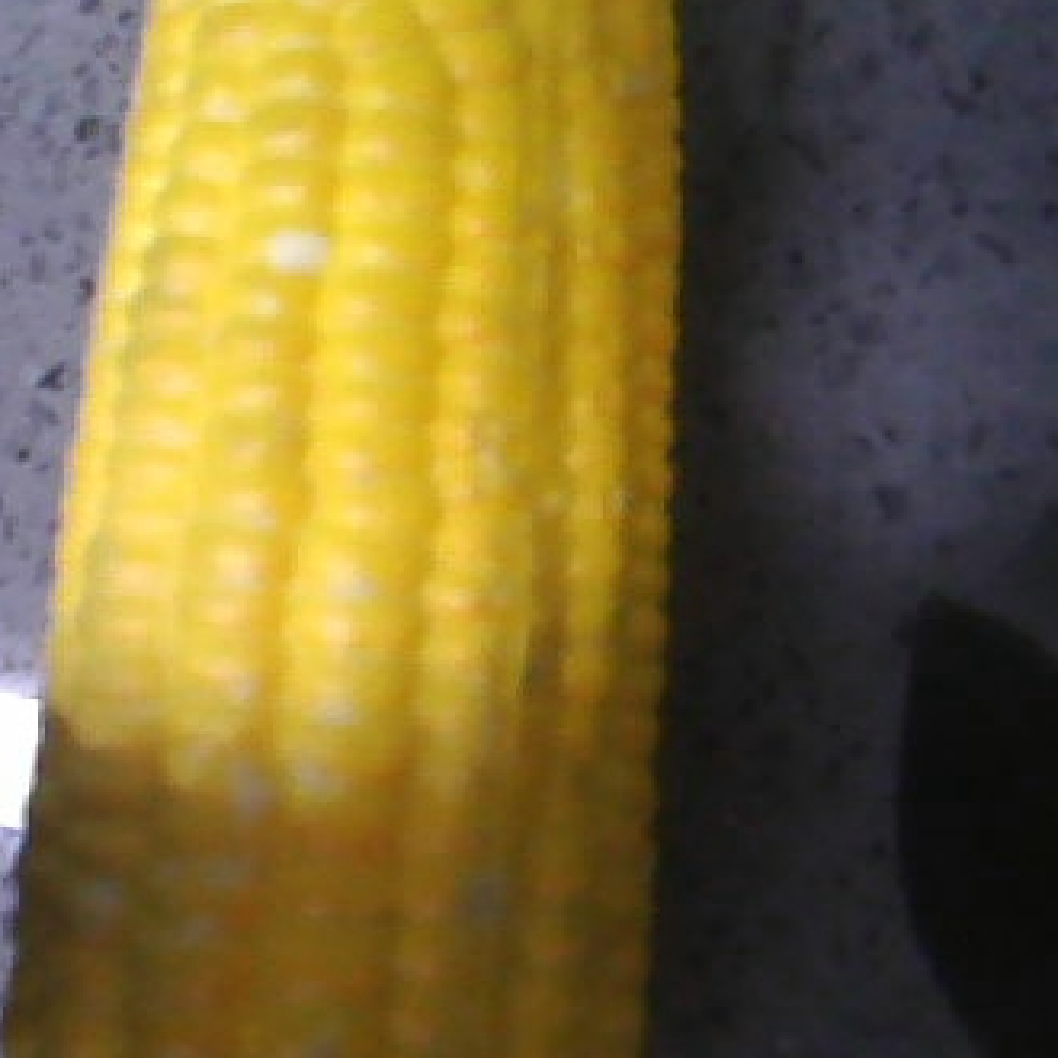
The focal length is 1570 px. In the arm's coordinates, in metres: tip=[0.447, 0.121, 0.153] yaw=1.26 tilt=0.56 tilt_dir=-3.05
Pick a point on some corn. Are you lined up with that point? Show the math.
Corn: pixel (335, 870)
Spot straight below the gripper: (435, 787)
Offset right in the picture ~ -0.004 m
Offset up in the picture ~ -0.004 m
Picture right, in the arm's axes = (cos(yaw), sin(yaw)) = (cos(1.26), sin(1.26)) = (0.306, 0.952)
Picture up, in the arm's axes = (-sin(yaw), cos(yaw)) = (-0.952, 0.306)
Move = offset right * picture right + offset up * picture up = -0.004 * (0.306, 0.952) + (-0.004) * (-0.952, 0.306) = (0.003, -0.005) m
Goal = tip + move = (0.447, 0.121) + (0.003, -0.005) = (0.450, 0.116) m
Length of the move = sqrt(0.003**2 + (-0.005)**2) = 0.006 m
Lined up (within 0.02 m)? 0.006 < 0.02, so yes
